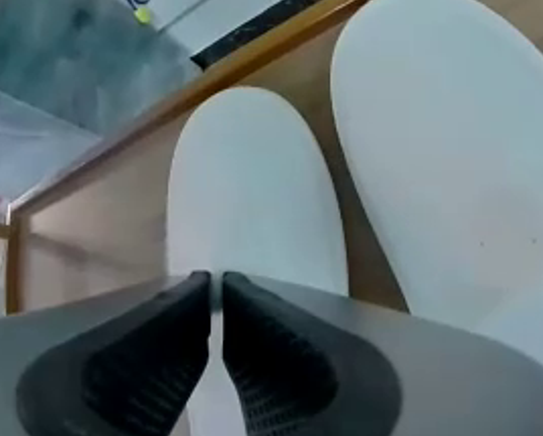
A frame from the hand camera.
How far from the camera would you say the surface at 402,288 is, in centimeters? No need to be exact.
15 cm
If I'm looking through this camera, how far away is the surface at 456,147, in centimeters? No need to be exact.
14 cm
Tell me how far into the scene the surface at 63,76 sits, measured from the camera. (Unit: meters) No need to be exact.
0.52 m
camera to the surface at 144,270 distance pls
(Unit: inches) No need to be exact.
8 in
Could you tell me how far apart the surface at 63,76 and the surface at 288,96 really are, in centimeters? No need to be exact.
62 cm
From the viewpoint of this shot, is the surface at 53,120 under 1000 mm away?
yes
